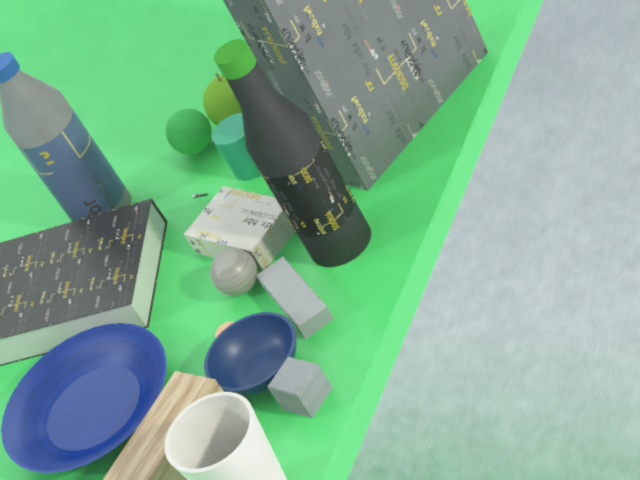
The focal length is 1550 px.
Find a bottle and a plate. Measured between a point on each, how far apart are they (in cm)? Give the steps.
Bottle: at (294, 163), depth ≈ 129.6 cm
Plate: at (83, 397), depth ≈ 138.8 cm
Difference in the image plane ≈ 28.0 cm
Depth difference = 138.8 - 129.6 = 9.2 cm
Straight-line distance = sqrt(difference in the image plane^2 + depth difference^2) = sqrt(28.0^2 + 9.2^2) = 29.5 cm
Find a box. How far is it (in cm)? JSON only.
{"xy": [241, 226], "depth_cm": 142.5}
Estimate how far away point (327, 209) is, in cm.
133.4
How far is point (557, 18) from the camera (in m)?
2.55
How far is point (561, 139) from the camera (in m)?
2.34
